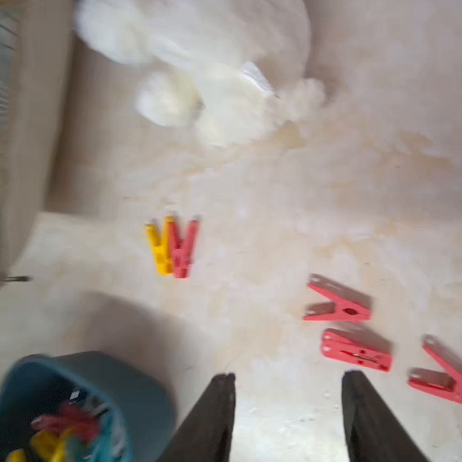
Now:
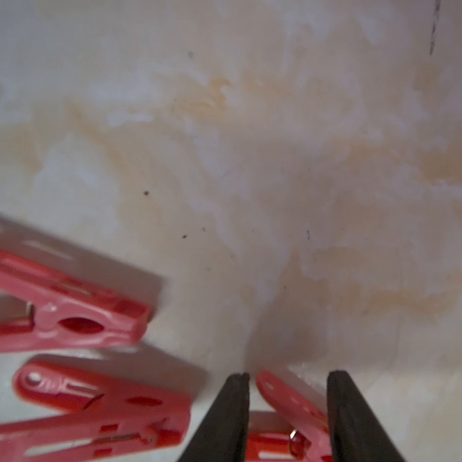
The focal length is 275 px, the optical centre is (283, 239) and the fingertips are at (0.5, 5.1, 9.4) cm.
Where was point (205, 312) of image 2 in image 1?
[393, 313]
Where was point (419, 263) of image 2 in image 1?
out of view
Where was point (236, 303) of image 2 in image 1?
[407, 310]
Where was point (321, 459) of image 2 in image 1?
out of view
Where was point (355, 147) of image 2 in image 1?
[458, 235]
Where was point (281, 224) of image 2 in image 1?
[426, 272]
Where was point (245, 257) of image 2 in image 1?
[409, 288]
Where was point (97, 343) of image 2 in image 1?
[355, 318]
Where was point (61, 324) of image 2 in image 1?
[343, 310]
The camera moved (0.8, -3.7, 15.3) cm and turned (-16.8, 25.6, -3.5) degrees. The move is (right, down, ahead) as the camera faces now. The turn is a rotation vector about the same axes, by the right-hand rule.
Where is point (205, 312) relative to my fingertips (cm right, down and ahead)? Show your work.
Match in image 1: (393, 313)
Lens distortion: small
With the camera's turn undone = (393, 313) rotated by (16.8, -25.6, 3.5) degrees = (261, 230)
Shift in y = 230 − 312 = -82 px
Pixels from centre = 230 − 239 = -9 px
Depth = (focal length × move down − pixels from centre × move ahead) ÷ shift = (275 × (-3.7) − (-9) × 15.3) ÷ (-82) = (-1017.5 − (-137.7)) ÷ (-82) = -879.8 ÷ (-82) = 10.7 cm
Right of the camera ≈ -3.1 cm
Down from the camera ≈ 2.7 cm
Offset = (right, down, depth) − fingertips = (-3.1, 2.7, 10.7) − (0.5, 5.1, 9.4) = (-3.6, -2.4, 1.3) cm
If I closed now, would that point be between the fingertips? no
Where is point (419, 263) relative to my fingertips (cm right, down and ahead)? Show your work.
Match in image 1: out of view, so can't triangulate
Estimated depth ≈ 11.3 cm
Right of the camera = (x − centre x) × depth ÷ focal length = (419 − 283) × 11.3 ÷ 275 = 5.6 cm
Down from the camera = (y − centre y) × depth ÷ focal length = (263 − 239) × 11.3 ÷ 275 = 1.0 cm
Offset = (right, down, depth) − fingertips = (5.6, 1.0, 11.3) − (0.5, 5.1, 9.4) = (5.1, -4.1, 1.9) cm
If I closed now, would that point be between the fingertips? no
